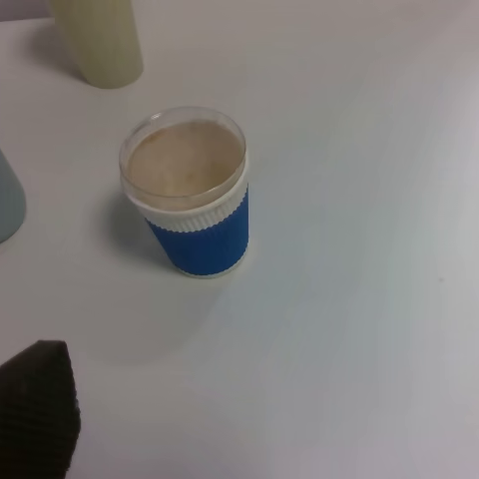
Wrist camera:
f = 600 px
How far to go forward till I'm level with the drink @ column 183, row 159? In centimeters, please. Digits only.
26.0
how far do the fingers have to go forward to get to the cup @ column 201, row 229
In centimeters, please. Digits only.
22.3
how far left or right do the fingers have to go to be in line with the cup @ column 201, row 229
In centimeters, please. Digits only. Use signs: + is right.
-6.5
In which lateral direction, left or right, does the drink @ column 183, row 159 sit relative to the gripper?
left
